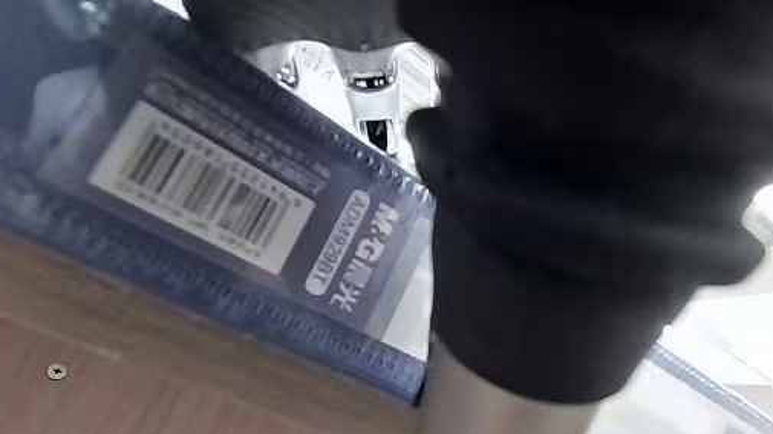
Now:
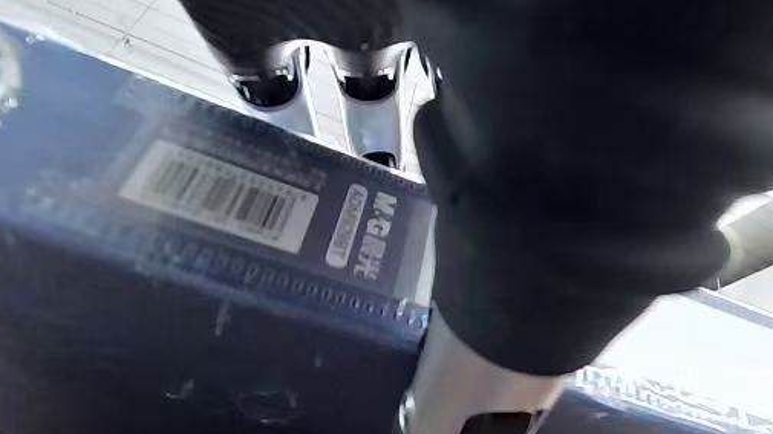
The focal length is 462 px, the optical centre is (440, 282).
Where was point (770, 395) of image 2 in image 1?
hidden
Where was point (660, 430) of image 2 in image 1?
hidden
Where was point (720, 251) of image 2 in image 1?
on the gripper
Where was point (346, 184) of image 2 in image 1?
on the gripper
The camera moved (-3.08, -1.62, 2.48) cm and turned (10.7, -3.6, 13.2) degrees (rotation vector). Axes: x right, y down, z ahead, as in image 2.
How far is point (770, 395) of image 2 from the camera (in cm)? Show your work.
Same point in image 1: hidden, so can't triangulate
Depth by eye ~ 12.2 cm
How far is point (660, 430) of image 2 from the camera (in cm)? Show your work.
Same point in image 1: hidden, so can't triangulate
Depth by eye ~ 11.0 cm
